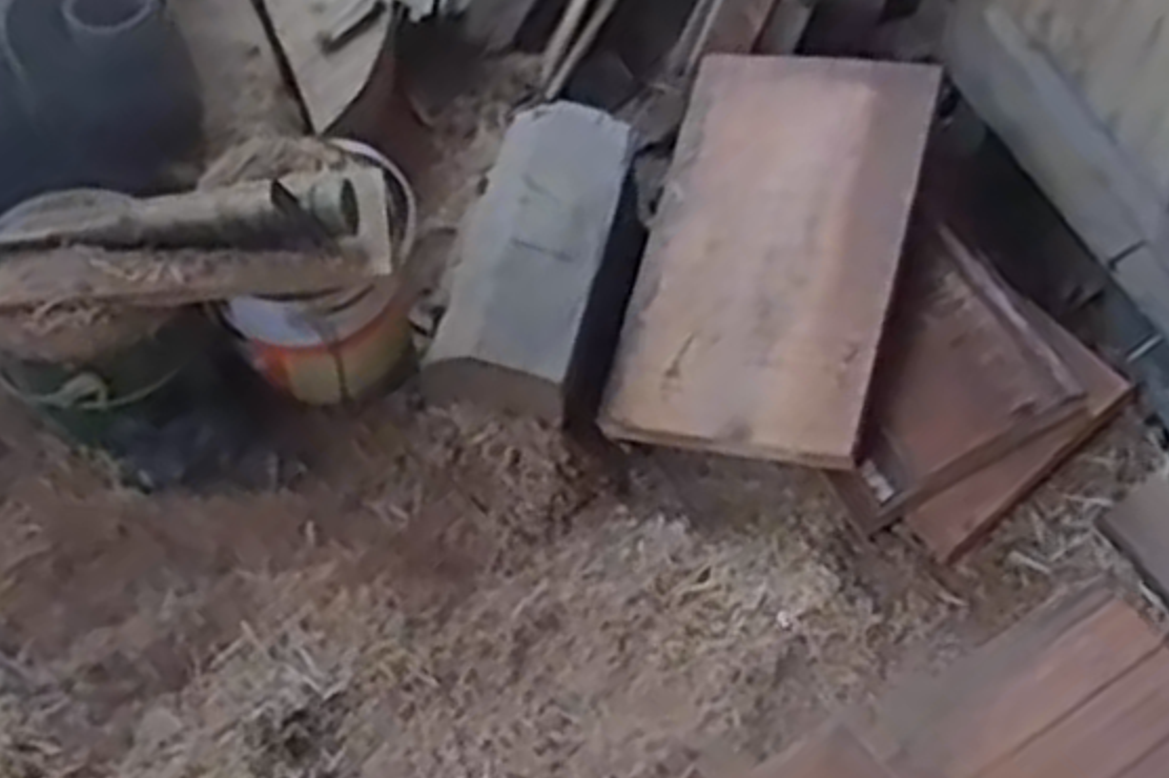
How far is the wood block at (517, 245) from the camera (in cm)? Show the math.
Opposite edges: (586, 107), (503, 412)
Real size: about 30.3 cm
Size in pixels = sqrt((586 - 503)^2 + (412 - 107)^2) = 316 px
Focal length: about 1400 px
Distance from the camera = focal length * real size / size in pixels = 1400 * 30.3 / 316 = 134.2 cm
